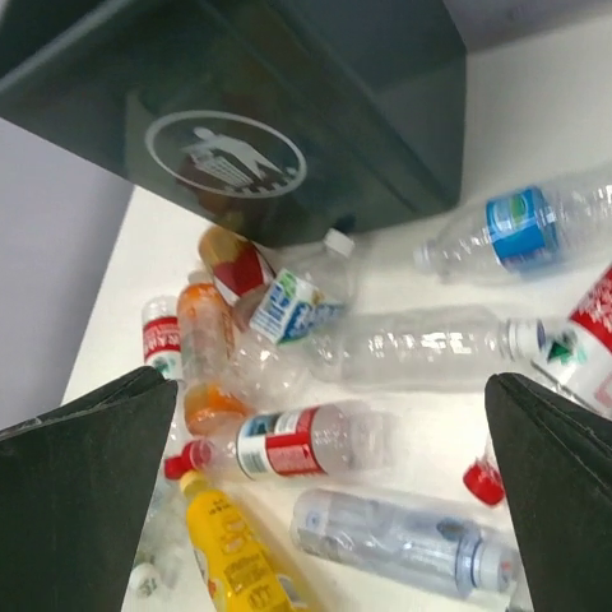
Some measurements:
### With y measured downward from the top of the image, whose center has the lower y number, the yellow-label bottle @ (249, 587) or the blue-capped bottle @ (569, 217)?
The blue-capped bottle

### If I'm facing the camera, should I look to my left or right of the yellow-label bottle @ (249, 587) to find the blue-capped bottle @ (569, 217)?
Left

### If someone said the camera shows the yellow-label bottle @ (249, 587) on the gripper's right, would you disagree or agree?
Disagree

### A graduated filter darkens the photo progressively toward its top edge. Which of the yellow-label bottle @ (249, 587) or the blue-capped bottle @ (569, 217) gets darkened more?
The blue-capped bottle

